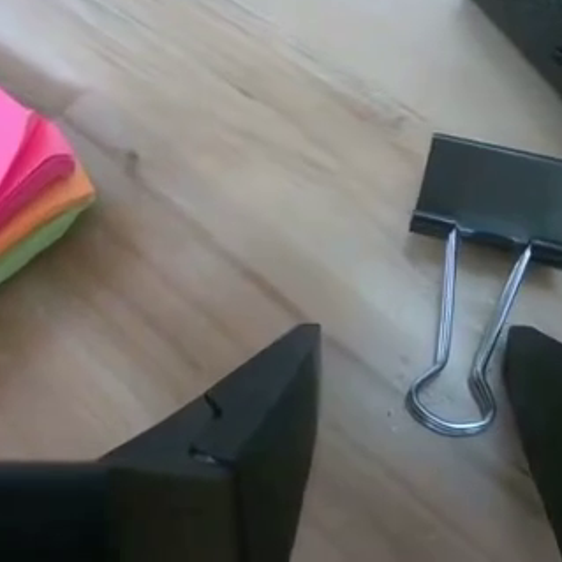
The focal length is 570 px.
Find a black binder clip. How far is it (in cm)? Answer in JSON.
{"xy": [497, 201], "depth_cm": 11.7}
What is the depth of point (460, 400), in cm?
10.9
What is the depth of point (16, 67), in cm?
14.4
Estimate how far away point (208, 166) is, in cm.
13.1
